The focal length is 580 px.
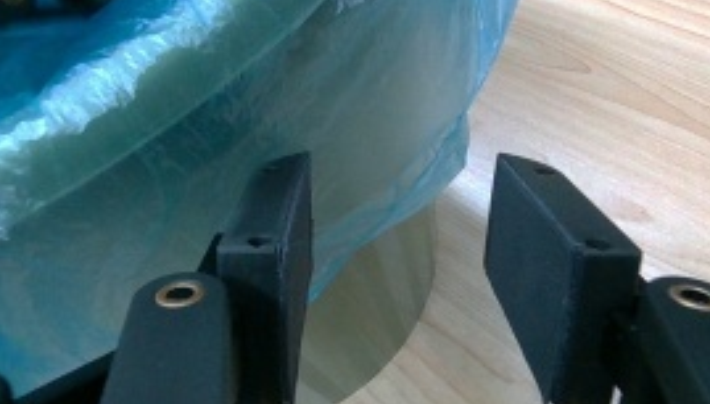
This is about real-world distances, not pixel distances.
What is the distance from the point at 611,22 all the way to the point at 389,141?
8.68 inches

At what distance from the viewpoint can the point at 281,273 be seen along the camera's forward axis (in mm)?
74

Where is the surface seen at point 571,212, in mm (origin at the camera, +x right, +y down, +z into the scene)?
(31, 1, 82)

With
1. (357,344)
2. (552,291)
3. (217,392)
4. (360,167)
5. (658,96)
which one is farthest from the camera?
(658,96)

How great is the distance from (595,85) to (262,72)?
0.231m

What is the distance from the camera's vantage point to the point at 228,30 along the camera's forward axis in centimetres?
9.9

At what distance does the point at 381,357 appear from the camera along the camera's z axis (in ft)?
0.791

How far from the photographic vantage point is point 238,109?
119mm

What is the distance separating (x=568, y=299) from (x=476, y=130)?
0.762 ft

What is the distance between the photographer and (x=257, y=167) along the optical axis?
11.6 cm

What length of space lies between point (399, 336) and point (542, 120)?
133mm

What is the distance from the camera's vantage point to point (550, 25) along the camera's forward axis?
12.84 inches

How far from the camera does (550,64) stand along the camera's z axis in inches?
12.22

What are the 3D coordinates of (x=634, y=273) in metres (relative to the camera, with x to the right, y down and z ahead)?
(0.035, 0.009, 0.073)

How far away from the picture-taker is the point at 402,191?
17.9cm

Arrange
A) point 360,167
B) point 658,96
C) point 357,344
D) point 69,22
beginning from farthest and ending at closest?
point 658,96, point 357,344, point 360,167, point 69,22

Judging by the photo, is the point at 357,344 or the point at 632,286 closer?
the point at 632,286

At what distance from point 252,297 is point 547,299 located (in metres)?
0.041

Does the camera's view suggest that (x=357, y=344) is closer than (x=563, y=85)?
Yes

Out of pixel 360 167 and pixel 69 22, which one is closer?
pixel 69 22

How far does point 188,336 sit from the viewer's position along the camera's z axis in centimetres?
6.3

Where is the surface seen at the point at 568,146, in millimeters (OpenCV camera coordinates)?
(104, -27, 280)

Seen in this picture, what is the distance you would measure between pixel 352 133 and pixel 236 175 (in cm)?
4.2
